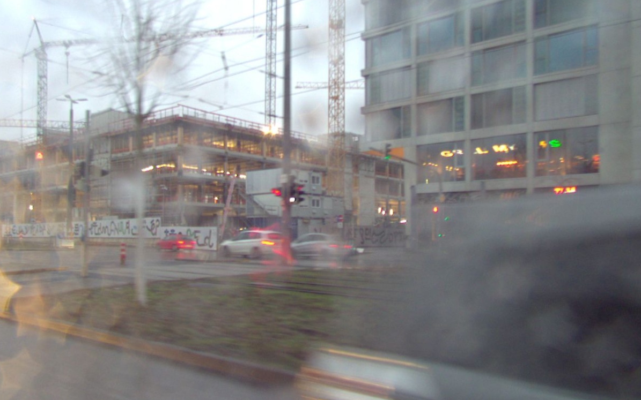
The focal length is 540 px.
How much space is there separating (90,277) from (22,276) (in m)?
2.77

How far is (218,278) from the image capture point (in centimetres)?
1464

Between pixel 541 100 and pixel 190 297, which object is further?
pixel 541 100

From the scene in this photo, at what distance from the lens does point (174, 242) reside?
140 feet

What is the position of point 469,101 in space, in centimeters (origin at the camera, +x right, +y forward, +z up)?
(1073, 4085, 698)

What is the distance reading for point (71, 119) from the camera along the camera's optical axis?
43101mm

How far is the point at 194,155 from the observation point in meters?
70.2

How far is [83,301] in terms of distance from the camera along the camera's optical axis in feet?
33.2

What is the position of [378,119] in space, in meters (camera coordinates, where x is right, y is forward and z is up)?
(4.66, 45.40, 6.44)

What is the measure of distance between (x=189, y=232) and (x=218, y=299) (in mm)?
39640

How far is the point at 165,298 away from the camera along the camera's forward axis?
1076 cm

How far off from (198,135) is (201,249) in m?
30.5

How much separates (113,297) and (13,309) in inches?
85.4

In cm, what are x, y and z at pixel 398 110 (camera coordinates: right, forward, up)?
(612, 4423, 700)

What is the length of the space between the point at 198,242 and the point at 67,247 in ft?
37.0

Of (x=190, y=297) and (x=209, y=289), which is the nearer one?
(x=190, y=297)

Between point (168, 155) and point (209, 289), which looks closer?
point (209, 289)

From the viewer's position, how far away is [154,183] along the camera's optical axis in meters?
68.4

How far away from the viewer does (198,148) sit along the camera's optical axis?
70.1 m

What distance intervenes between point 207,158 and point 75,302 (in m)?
63.8

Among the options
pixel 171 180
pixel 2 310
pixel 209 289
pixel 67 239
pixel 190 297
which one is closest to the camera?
pixel 2 310

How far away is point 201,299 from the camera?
10491mm

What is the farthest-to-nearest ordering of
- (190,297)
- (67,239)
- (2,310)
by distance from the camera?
(67,239)
(190,297)
(2,310)
